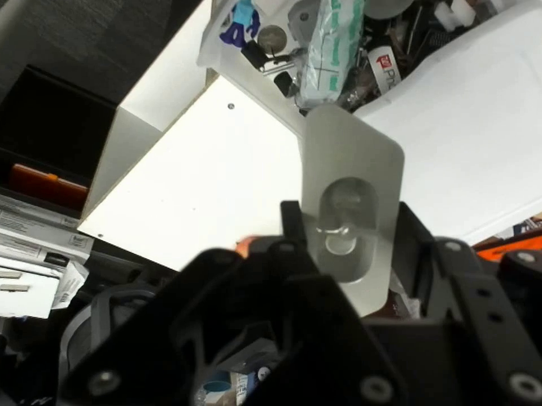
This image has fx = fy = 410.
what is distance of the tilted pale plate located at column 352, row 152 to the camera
0.158 m
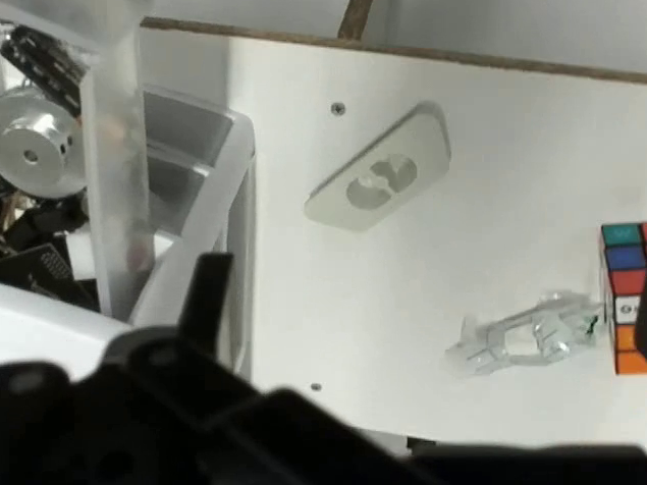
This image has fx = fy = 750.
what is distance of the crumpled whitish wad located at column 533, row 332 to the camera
0.459 m
